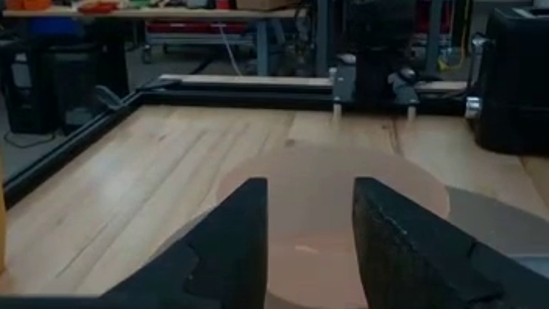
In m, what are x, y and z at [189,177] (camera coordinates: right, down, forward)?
(-0.095, 0.025, 0.569)

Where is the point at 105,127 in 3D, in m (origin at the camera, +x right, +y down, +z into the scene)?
(-0.238, -0.039, 0.708)

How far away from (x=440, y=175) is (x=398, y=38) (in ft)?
0.770

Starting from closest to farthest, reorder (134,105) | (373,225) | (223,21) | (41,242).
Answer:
(373,225), (41,242), (134,105), (223,21)

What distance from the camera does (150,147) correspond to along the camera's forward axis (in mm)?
650

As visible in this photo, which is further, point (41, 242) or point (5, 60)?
point (5, 60)

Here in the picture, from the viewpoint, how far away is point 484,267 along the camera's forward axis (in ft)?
0.221

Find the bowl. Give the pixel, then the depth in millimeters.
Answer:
(309, 253), 410 millimeters

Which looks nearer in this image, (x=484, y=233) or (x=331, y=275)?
(x=331, y=275)

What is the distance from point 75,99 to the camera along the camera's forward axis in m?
3.143

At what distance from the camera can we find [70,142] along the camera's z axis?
2.079 ft

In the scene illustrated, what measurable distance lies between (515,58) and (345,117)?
0.248 m

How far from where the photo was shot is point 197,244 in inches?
2.95

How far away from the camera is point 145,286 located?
0.063 metres

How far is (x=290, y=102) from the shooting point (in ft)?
2.574

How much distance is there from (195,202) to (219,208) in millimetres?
432

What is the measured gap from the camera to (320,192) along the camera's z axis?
1.434 feet

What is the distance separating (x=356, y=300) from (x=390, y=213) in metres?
0.253
